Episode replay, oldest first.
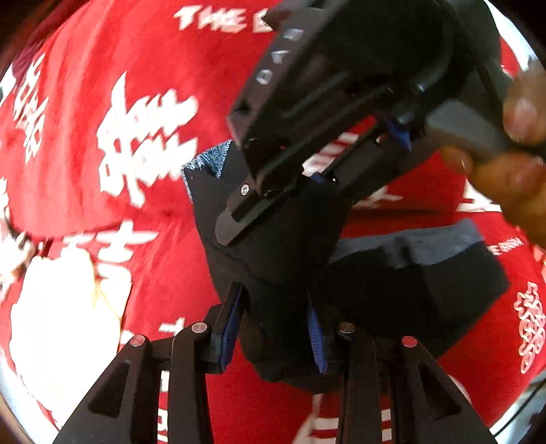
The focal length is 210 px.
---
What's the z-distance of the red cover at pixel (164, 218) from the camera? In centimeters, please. Around 36.3 cm.
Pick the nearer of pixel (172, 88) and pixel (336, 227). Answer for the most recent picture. Pixel (336, 227).
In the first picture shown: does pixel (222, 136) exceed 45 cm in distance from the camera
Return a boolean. False
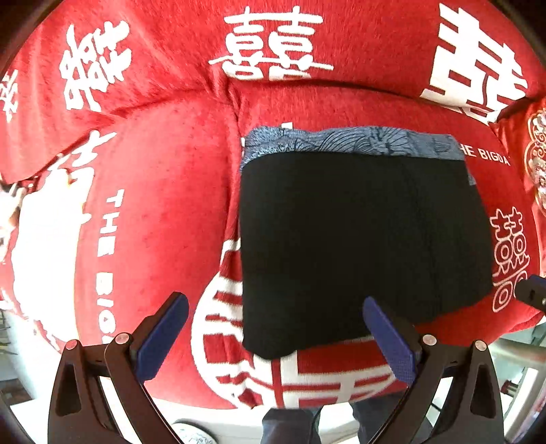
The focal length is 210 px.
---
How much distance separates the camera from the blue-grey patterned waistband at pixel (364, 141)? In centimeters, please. Around 17.3 cm.
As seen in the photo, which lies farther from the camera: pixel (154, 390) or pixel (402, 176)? Pixel (154, 390).
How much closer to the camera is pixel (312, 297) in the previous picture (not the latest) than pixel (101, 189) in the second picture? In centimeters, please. 16.5 cm.
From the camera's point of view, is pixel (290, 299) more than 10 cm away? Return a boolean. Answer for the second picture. True
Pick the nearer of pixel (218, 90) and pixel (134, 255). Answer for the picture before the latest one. Pixel (218, 90).
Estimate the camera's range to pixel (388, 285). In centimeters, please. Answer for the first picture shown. Around 23.8 cm.
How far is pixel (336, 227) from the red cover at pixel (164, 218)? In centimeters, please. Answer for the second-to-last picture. Around 35.3 cm.
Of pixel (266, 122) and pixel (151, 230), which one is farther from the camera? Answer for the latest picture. Pixel (266, 122).
